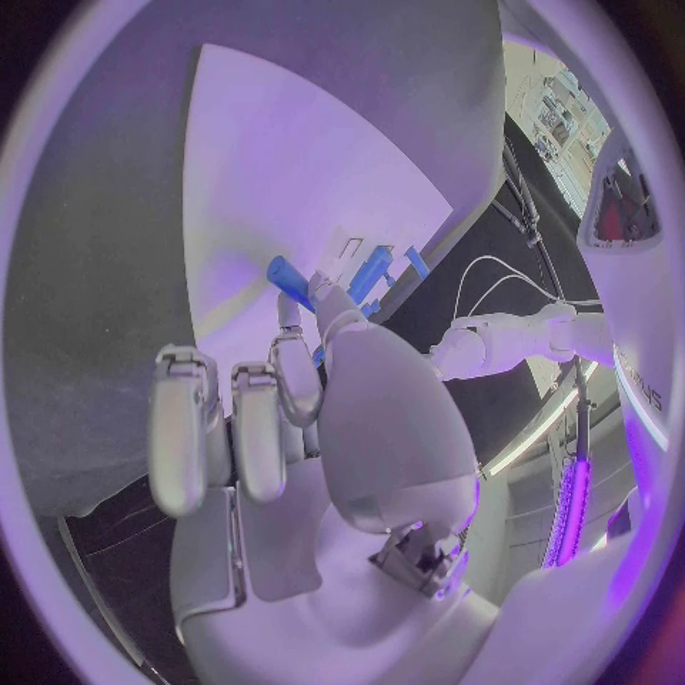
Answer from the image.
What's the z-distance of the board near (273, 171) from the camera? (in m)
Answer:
around 0.075 m
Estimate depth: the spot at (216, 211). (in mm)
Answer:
around 71 mm
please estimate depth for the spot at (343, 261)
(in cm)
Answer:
around 16.1 cm
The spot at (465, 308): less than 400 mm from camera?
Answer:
no
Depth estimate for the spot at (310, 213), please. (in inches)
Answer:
around 4.4 in
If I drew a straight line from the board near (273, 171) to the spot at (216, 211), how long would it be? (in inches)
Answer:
around 1.2 in
